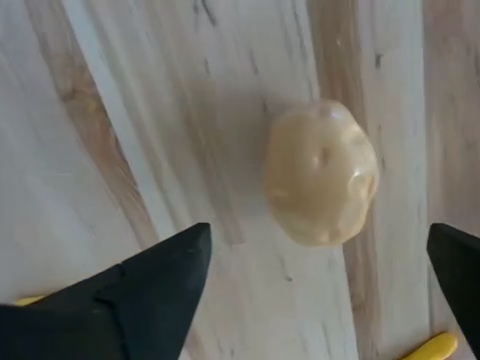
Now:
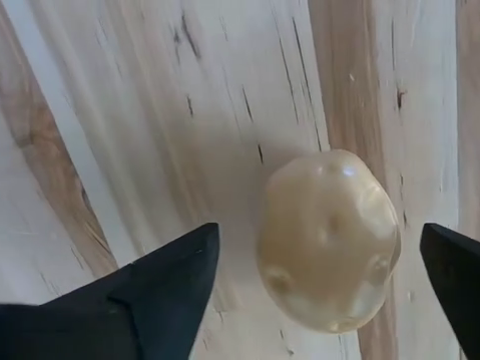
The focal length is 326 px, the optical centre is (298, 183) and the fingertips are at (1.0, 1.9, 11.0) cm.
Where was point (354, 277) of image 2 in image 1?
[339, 198]
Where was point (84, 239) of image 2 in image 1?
[116, 180]
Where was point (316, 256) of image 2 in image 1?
[310, 182]
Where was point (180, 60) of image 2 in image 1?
[199, 28]
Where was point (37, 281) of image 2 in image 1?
[76, 220]
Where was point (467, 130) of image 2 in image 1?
[432, 87]
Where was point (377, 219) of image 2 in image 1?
[358, 152]
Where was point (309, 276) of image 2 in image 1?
[305, 199]
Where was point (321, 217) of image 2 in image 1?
[314, 149]
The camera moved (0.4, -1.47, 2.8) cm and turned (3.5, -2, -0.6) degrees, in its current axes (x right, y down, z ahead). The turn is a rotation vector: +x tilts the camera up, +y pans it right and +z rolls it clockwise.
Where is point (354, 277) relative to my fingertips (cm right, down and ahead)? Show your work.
In image 1: (339, 198)
Lens distortion: small
Without the rotation = (339, 198) rotated by (-3.5, 2, 0.6) degrees = (351, 219)
Shift in y = 219 − 277 = -58 px
Pixels from centre = 219 − 183 = 36 px
Depth = (focal length × move down − pixels from centre × move ahead) / shift = (326 × (-1.47) − 36 × 2.8) / (-58) = (-479.22 − 100.8) / (-58) = -580.02 / (-58) = 10.0 cm
Right of the camera = (x − centre x) × depth / focal length = (354 − 298) × 10.0 / 326 = 1.7 cm
Down from the camera = (y − centre y) × depth / focal length = (277 − 183) × 10.0 / 326 = 2.9 cm
Offset = (right, down, depth) − fingertips = (1.7, 2.9, 10.0) − (1.0, 1.9, 11.0) = (0.7, 1.0, -1.0) cm
Is that point where the fingertips would close? yes
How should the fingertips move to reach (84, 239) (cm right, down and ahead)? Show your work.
In image 1: (116, 180)
Lens distortion: small
Without the rotation = (116, 180) rotated by (-3.5, 2, 0.6) degrees = (130, 198)
Shift in x = 130 − 84 = 46 px
Pixels from centre = 130 − 298 = -168 px
Depth = (focal length × move right − pixels from centre × move ahead) / shift = (326 × 0.4 − (-168) × 2.8) / 46 = (130.4 − (-470.4)) / 46 = 600.8 / 46 = 13.1 cm
Right of the camera = (x − centre x) × depth / focal length = (84 − 298) × 13.1 / 326 = -8.6 cm
Down from the camera = (y − centre y) × depth / focal length = (239 − 183) × 13.1 / 326 = 2.3 cm
Offset = (right, down, depth) − fingertips = (-8.6, 2.3, 13.1) − (1.0, 1.9, 11.0) = (-9.6, 0.4, 2.1) cm
Is that point where the fingertips would close? no
